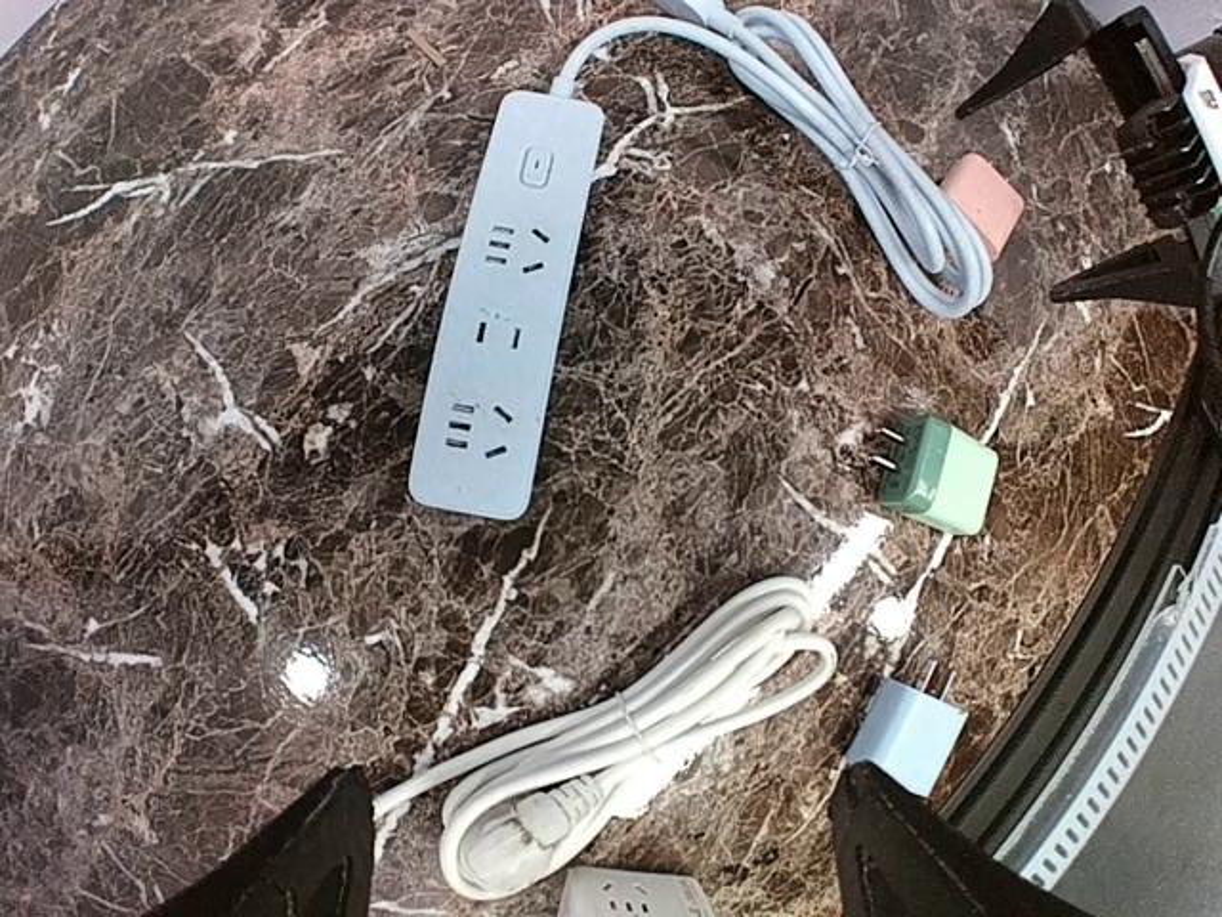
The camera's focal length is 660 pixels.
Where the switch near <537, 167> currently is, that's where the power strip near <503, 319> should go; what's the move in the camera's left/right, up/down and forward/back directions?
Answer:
0.4 inches right; 2.5 inches up; 0.2 inches forward
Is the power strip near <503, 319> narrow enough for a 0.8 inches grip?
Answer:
Nope
